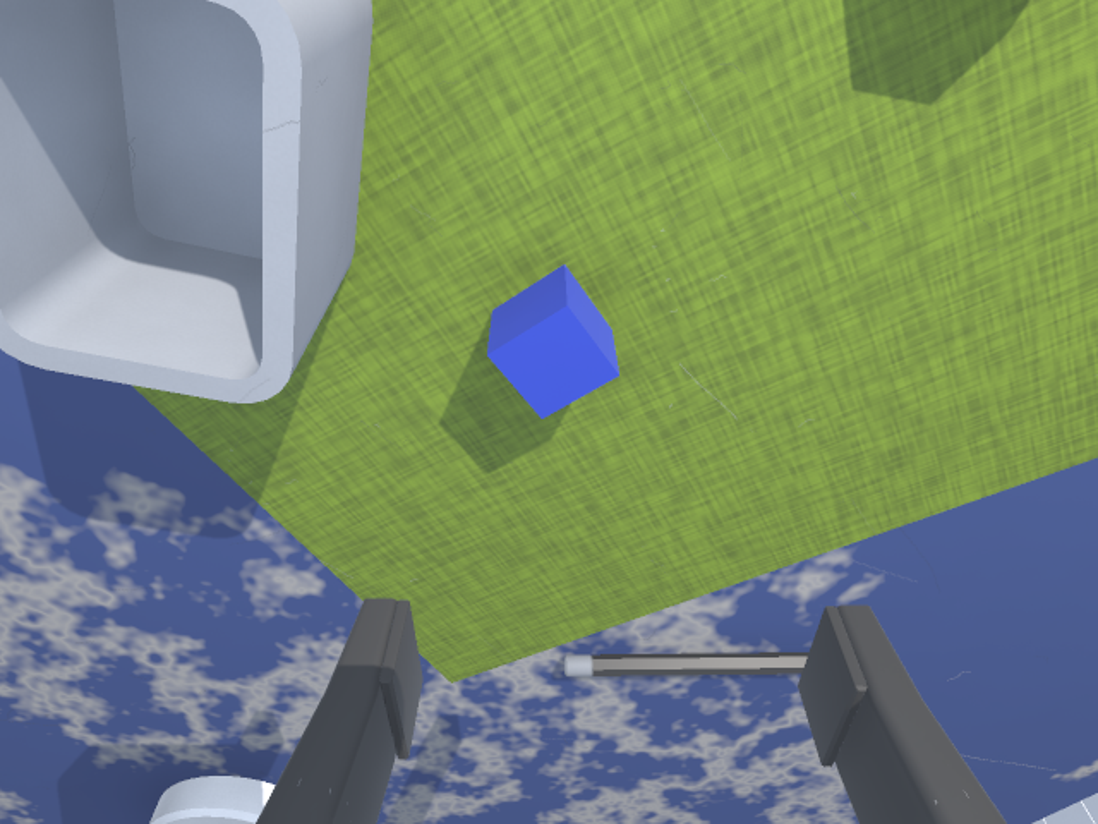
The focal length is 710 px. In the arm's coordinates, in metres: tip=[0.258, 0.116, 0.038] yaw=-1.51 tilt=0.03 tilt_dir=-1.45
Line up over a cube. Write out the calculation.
Cube: pixel (553, 342)
Going straight down, the gripper lands at: (584, 356)
Gap right in the image ≈ -0.009 m
Gap up in the image ≈ 0.005 m
Image right, in the arm's axes = (cos(yaw), sin(yaw)) = (cos(-1.51), sin(-1.51)) = (0.061, -0.998)
Image up, in the arm's axes = (-sin(yaw), cos(yaw)) = (0.998, 0.061)
Move = gap right × image right + gap up × image up = -0.009 × (0.061, -0.998) + 0.005 × (0.998, 0.061) = (0.004, 0.009) m
Target = tip + move = (0.258, 0.116) + (0.004, 0.009) = (0.262, 0.125) m
Length of the move = √(0.004² + 0.009²) = 0.010 m
Already lined up (within 0.02 m)? 0.010 < 0.02, so yes
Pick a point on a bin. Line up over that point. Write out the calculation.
Bin: pixel (177, 186)
Going straight down, the gripper lands at: (584, 356)
Gap right in the image ≈ -0.116 m
Gap up in the image ≈ 0.042 m
Image right, in the arm's axes = (cos(yaw), sin(yaw)) = (cos(-1.51), sin(-1.51)) = (0.061, -0.998)
Image up, in the arm's axes = (-sin(yaw), cos(yaw)) = (0.998, 0.061)
Move = gap right × image right + gap up × image up = -0.116 × (0.061, -0.998) + 0.042 × (0.998, 0.061) = (0.035, 0.118) m
Target = tip + move = (0.258, 0.116) + (0.035, 0.118) = (0.293, 0.234) m
Length of the move = √(0.035² + 0.118²) = 0.123 m
Already lined up (within 0.02 m)? 0.123 ≥ 0.02, so no
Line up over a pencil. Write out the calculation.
Pencil: pixel (685, 663)
Going straight down, the gripper lands at: (584, 356)
Gap right in the image ≈ 0.053 m
Gap up in the image ≈ -0.178 m
Image right, in the arm's axes = (cos(yaw), sin(yaw)) = (cos(-1.51), sin(-1.51)) = (0.061, -0.998)
Image up, in the arm's axes = (-sin(yaw), cos(yaw)) = (0.998, 0.061)
Move = gap right × image right + gap up × image up = 0.053 × (0.061, -0.998) + (-0.178) × (0.998, 0.061) = (-0.174, -0.064) m
Target = tip + move = (0.258, 0.116) + (-0.174, -0.064) = (0.084, 0.052) m
Length of the move = √((-0.174)² + (-0.064)²) = 0.185 m
Already lined up (within 0.02 m)? 0.185 ≥ 0.02, so no
